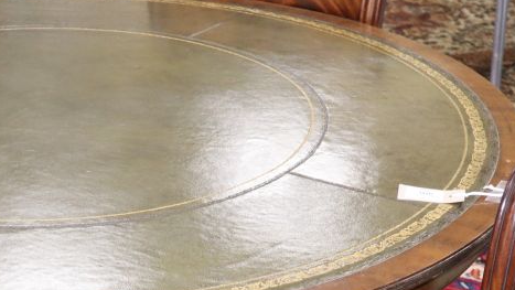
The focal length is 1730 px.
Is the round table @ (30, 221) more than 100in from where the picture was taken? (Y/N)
N
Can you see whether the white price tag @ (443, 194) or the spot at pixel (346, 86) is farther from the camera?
The spot at pixel (346, 86) is further away.
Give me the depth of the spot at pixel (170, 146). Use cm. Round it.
228cm or so.
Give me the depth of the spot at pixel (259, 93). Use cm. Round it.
244cm or so.
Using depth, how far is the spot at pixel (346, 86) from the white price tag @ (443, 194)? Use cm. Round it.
Just about 40cm.
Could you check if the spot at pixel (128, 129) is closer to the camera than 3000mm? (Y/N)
Y
